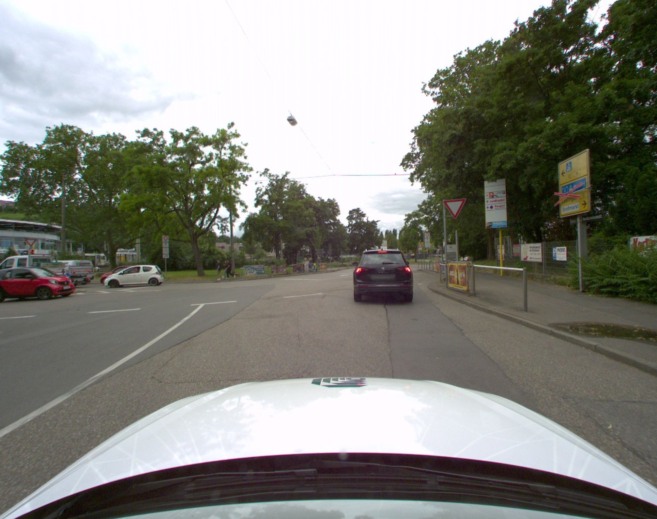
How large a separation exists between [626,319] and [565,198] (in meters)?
5.50

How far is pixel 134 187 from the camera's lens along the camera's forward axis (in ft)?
119

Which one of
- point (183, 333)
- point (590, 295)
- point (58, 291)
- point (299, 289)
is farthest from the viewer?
point (58, 291)

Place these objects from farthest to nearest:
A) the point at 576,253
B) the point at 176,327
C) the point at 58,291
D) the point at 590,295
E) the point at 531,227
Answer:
the point at 531,227, the point at 58,291, the point at 576,253, the point at 590,295, the point at 176,327

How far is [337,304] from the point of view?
9.54 m

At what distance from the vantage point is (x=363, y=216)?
2816 inches

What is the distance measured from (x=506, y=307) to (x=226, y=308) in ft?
24.6

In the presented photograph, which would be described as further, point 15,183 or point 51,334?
point 15,183

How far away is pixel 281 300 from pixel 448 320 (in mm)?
5835

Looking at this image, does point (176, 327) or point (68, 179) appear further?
point (68, 179)

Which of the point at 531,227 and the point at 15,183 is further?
the point at 15,183

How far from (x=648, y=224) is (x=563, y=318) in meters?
4.58

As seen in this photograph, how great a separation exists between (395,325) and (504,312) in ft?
8.88

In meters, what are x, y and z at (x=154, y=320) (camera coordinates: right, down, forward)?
(-4.33, 1.50, 8.37)

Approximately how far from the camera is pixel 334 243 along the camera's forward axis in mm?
62123

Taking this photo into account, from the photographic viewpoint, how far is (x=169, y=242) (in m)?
30.6

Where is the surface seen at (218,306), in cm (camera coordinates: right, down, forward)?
(-338, 145, 1031)

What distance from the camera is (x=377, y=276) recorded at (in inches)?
379

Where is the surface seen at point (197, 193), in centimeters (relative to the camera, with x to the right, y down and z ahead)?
(-1240, -623, 3140)

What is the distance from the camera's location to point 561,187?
10.6 metres

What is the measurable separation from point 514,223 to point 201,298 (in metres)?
17.0

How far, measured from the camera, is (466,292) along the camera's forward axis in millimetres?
10423

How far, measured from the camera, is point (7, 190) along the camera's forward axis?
3950 centimetres
